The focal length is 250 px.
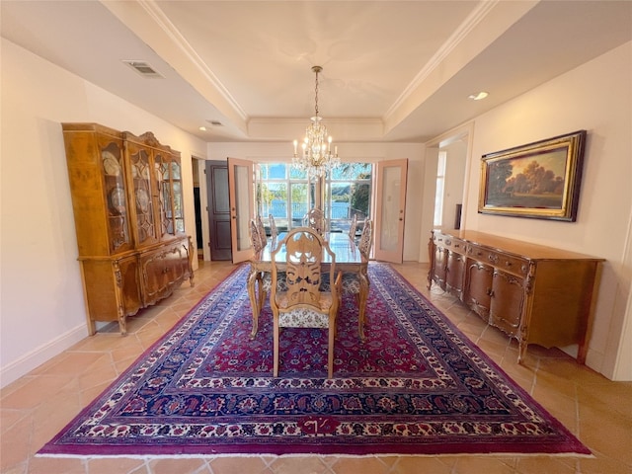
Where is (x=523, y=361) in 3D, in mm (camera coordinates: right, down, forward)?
(1754, 1054, 2143)

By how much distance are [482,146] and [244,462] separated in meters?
4.10

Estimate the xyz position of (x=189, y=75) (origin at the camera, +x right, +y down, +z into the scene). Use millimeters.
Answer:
(-1249, -1589, 2498)

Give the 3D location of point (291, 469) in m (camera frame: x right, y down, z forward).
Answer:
(-0.12, 1.17, 1.28)

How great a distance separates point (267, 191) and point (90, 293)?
422 cm

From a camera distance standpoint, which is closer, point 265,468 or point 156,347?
point 265,468

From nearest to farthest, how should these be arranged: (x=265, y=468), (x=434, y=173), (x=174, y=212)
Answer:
(x=265, y=468) → (x=174, y=212) → (x=434, y=173)

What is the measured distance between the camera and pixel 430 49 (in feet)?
8.00

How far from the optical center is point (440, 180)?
7.27 m

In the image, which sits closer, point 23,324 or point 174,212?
point 23,324

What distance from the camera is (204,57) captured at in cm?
261

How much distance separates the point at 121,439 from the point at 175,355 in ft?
2.62

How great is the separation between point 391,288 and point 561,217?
2.07m

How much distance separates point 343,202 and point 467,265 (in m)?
3.65

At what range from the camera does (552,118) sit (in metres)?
2.40

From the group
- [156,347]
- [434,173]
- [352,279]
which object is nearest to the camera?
[156,347]

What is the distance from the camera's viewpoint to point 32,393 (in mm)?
1771

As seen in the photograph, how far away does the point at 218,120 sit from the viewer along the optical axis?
3783 millimetres

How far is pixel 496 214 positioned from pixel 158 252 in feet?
13.3

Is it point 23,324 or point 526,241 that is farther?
point 526,241

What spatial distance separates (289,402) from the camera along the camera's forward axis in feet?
5.52

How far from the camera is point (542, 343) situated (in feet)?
6.85

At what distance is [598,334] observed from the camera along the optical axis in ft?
6.64
